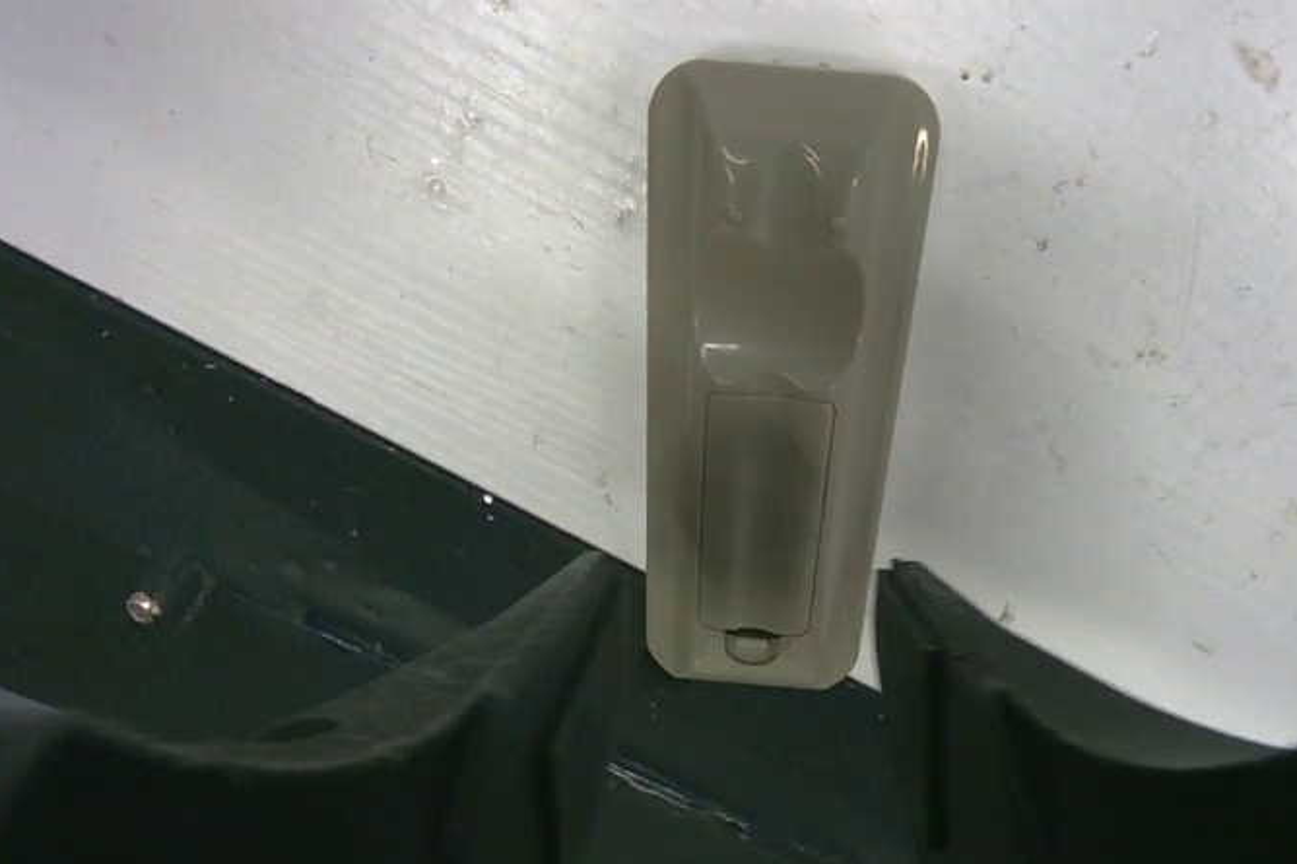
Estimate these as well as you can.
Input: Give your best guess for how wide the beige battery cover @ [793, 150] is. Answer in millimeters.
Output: 47 mm.
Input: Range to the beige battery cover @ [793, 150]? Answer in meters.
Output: 0.138 m.
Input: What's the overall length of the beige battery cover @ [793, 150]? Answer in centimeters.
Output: 12.5 cm.
